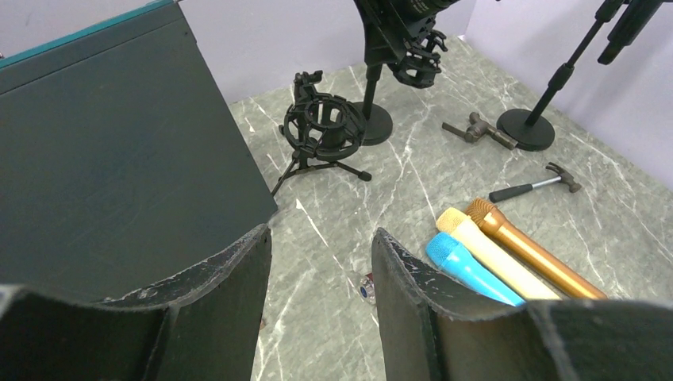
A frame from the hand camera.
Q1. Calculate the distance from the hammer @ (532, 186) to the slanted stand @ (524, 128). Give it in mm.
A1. About 144 millimetres

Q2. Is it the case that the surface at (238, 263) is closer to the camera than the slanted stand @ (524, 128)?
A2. Yes

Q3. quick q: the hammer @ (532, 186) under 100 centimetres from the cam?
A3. Yes

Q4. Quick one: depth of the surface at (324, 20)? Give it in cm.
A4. About 67.2 centimetres

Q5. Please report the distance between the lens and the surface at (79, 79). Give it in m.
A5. About 0.297 metres

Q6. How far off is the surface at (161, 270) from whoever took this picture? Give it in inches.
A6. About 15.6 inches

